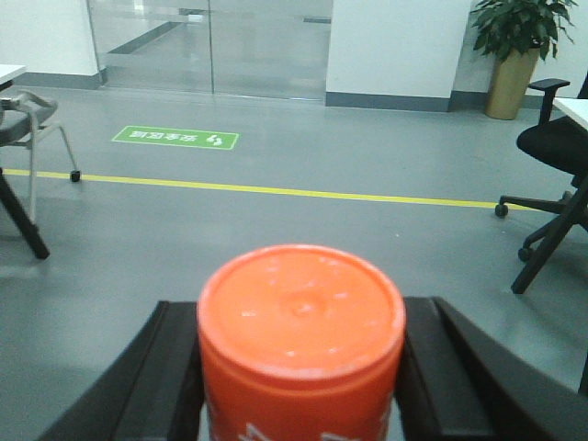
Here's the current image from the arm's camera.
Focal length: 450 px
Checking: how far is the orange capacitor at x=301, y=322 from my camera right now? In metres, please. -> 0.09m
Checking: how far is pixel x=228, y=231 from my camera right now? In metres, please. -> 2.01m
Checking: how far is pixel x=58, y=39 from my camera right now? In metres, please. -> 3.53m
